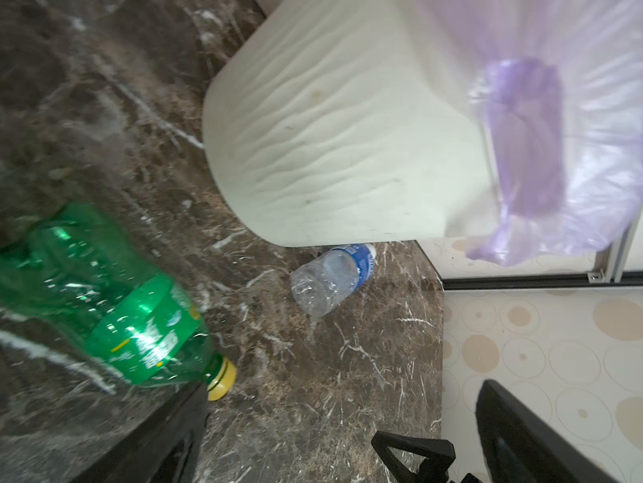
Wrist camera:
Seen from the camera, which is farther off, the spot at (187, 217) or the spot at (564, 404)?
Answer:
the spot at (564, 404)
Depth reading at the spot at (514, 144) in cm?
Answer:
12.4 cm
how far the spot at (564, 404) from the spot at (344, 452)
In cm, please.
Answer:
63.4 cm
